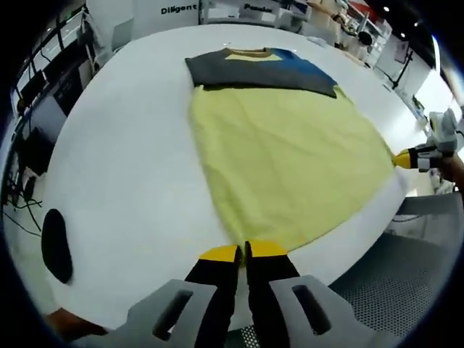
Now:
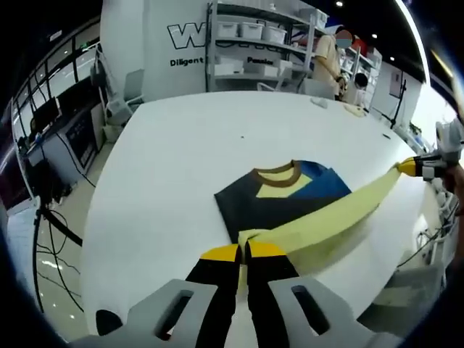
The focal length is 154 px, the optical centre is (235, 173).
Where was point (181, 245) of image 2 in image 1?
[146, 111]
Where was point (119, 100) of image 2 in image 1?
[107, 51]
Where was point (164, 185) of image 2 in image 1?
[142, 75]
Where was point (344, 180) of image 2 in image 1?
[340, 88]
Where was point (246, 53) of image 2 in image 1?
[243, 0]
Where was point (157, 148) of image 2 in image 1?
[142, 57]
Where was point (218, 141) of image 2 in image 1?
[204, 45]
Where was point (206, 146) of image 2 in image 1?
[191, 49]
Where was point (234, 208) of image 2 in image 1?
[212, 77]
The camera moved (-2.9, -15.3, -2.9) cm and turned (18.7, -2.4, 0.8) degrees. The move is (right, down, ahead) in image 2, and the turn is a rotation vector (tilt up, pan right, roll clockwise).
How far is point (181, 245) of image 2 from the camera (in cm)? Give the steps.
In image 1: (146, 111)
Lens distortion: too large to triangulate
Depth by eye ≈ 24.2 cm
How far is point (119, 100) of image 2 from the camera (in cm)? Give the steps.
In image 1: (107, 51)
Lens distortion: too large to triangulate
Depth by eye ≈ 153.7 cm
